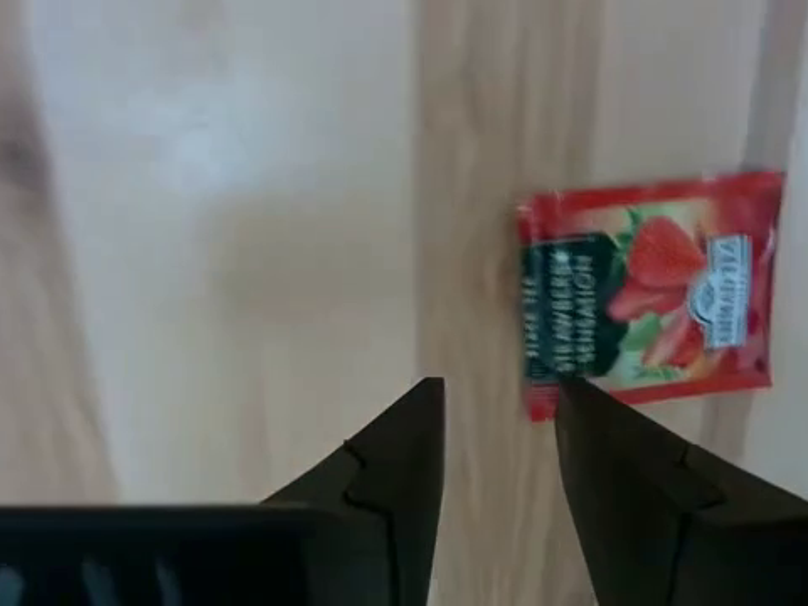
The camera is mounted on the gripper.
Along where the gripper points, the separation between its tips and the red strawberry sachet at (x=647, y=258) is 5 centimeters.
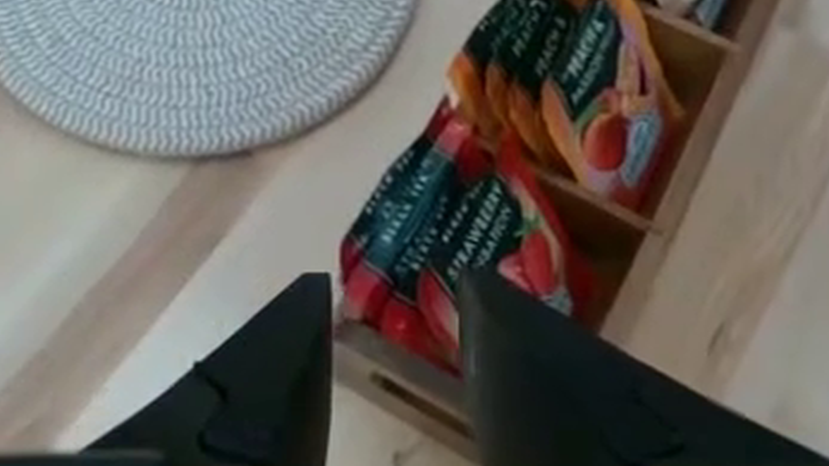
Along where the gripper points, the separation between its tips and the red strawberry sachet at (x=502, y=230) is 11 centimeters.
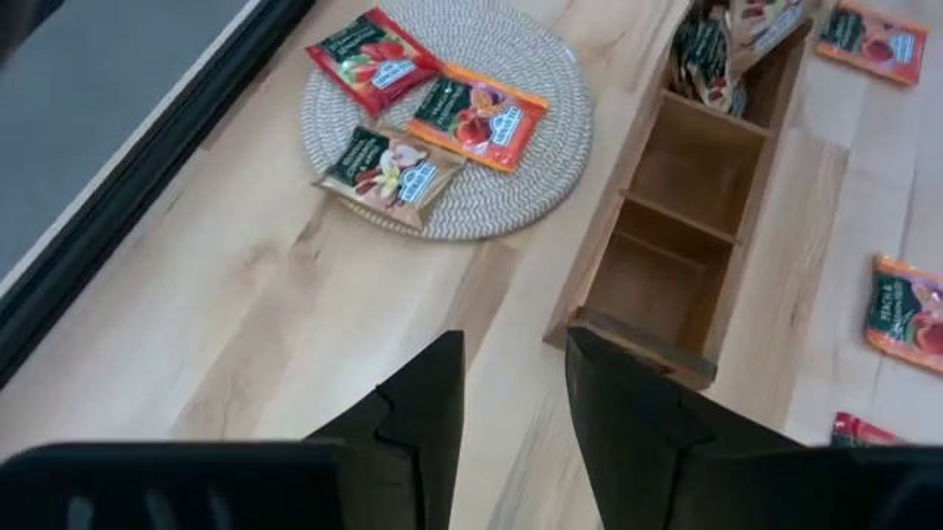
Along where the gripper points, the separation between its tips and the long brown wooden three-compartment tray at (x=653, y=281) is 17 centimeters.
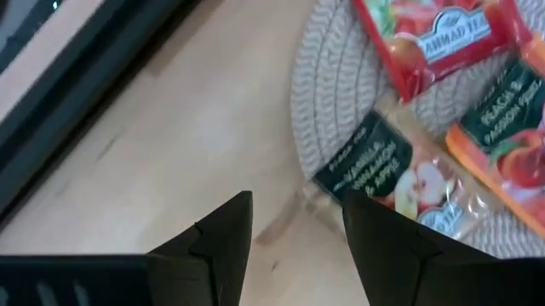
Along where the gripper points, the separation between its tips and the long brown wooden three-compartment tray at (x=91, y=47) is 2 centimeters.
